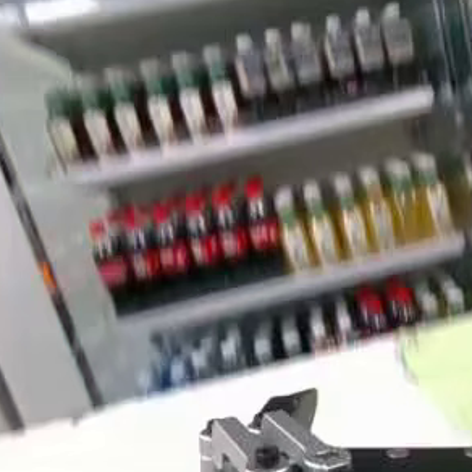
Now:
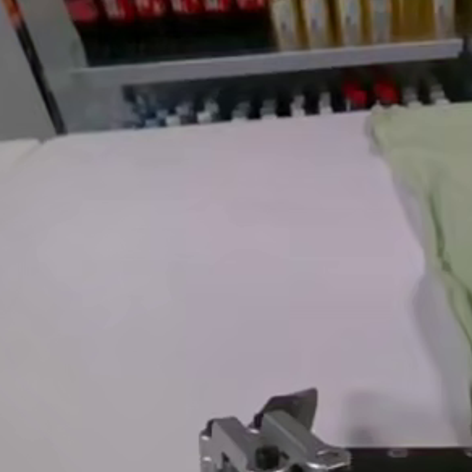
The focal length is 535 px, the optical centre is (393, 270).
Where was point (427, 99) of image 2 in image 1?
[439, 292]
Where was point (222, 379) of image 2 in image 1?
out of view
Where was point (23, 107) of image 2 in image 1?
[56, 362]
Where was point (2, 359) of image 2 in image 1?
out of view
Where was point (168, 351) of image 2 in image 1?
out of view
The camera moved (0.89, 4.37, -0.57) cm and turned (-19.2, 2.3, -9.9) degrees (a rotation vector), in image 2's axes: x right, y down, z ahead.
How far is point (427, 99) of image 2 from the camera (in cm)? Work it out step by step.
Same point in image 1: (439, 292)
Lens distortion: small
Without the rotation = (439, 292) rotated by (19.2, -2.3, 9.9) degrees = (430, 115)
Shift in y = 115 - 99 = 16 px
Pixels from centre = 115 - 270 = -155 px
Depth = (focal length * move down - pixels from centre * move ahead) / shift = (535 * 4.37 - (-155) * (-0.57)) / 16 = (2337.95 - 88.35) / 16 = 2249.6 / 16 = 140.6 cm
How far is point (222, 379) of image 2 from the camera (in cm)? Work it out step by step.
Same point in image 1: out of view, so can't triangulate
Estimated depth ≈ 28.7 cm
